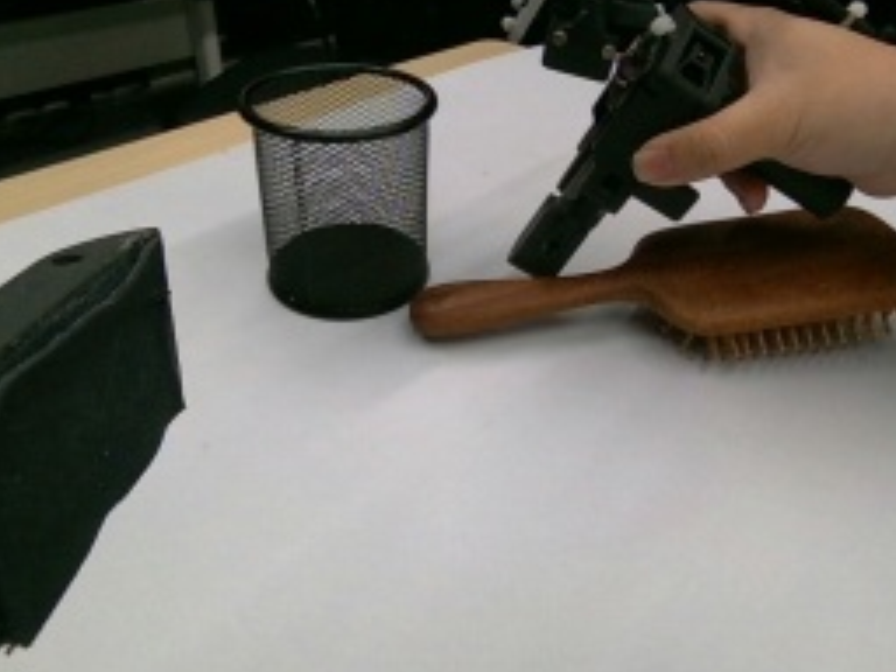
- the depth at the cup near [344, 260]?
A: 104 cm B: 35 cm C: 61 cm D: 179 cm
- B: 35 cm
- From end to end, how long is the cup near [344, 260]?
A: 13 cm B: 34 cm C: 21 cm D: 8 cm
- A: 13 cm
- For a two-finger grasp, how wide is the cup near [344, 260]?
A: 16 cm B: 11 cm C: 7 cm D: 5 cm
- C: 7 cm
